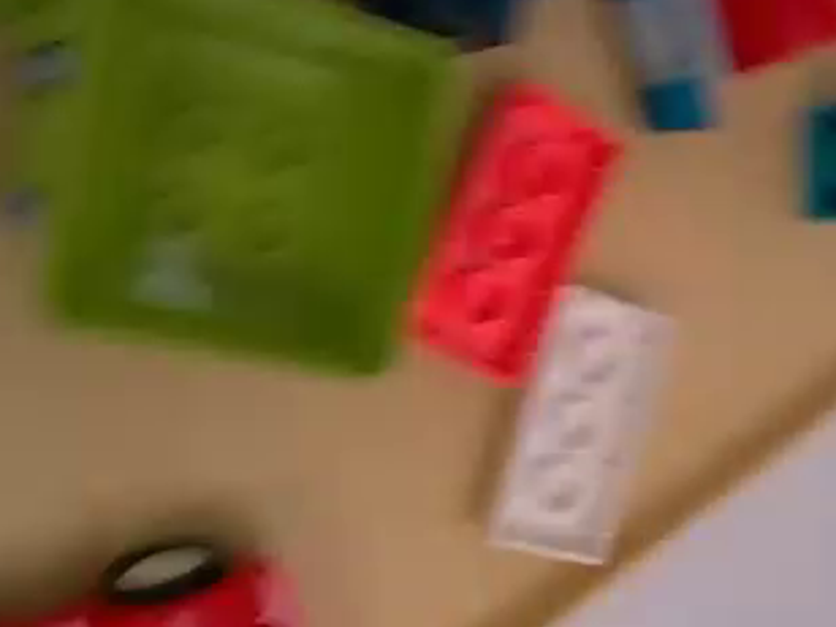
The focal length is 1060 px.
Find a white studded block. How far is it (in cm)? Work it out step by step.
Pixel: (603, 348)
Edge pixels: (545, 555), (617, 299)
Apparent span = √((617 - 545)² + (555 - 299)²) = 266 px
Actual span ≈ 6.7 cm
Depth = focal length × actual span / apparent span = 1060 × 6.7 / 266 = 26.7 cm
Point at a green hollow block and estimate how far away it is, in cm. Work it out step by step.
Pixel: (248, 150)
Edge pixels: (51, 119), (432, 217)
Apparent span = √((432 - 51)² + (217 - 119)²) = 393 px
Actual span ≈ 6.9 cm
Depth = focal length × actual span / apparent span = 1060 × 6.9 / 393 = 18.6 cm
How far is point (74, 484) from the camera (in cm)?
22.5
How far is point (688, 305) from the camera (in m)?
0.289
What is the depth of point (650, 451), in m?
0.289
